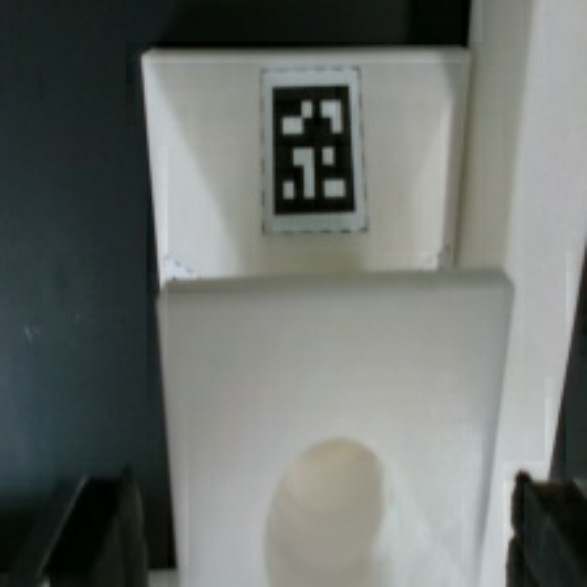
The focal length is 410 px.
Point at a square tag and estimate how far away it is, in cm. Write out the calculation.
Location: (313, 145)
Opposite edges: (263, 150), (360, 150)
Size in the image = 360 - 263 = 97 px
Real size ≈ 2.6 cm
Depth = focal length * real size / size in the image = 410 * 2.6 / 97 = 11.0 cm
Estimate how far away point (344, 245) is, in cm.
11.1
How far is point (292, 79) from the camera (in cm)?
10.7
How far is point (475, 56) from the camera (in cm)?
11.2
